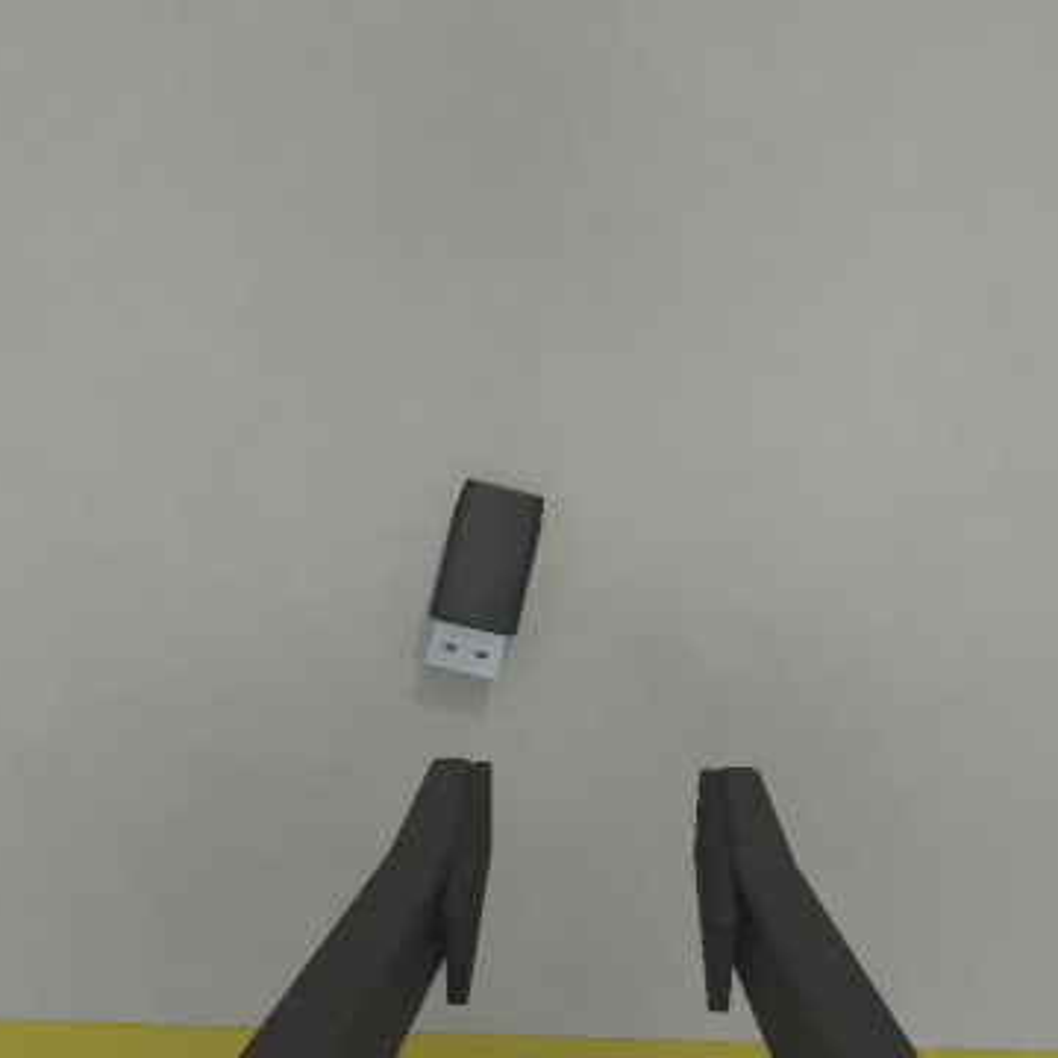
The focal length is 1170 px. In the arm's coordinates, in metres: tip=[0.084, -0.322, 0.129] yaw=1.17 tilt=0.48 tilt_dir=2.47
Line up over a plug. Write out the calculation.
Plug: pixel (483, 577)
Where the gripper would land: (525, 717)
Gap right in the picture ≈ -0.009 m
Gap up in the picture ≈ 0.027 m
Picture right, in the arm's axes = (cos(yaw), sin(yaw)) = (cos(1.17), sin(1.17)) = (0.390, 0.921)
Picture up, in the arm's axes = (-sin(yaw), cos(yaw)) = (-0.921, 0.390)
Move = gap right × picture right + gap up × picture up = -0.009 × (0.390, 0.921) + 0.027 × (-0.921, 0.390) = (-0.028, 0.002) m
Target = tip + move = (0.084, -0.322) + (-0.028, 0.002) = (0.056, -0.320) m
Distance to move = √((-0.028)² + 0.002²) = 0.028 m
Lined up to begin with (within 0.02 m)? 0.028 ≥ 0.02, so no
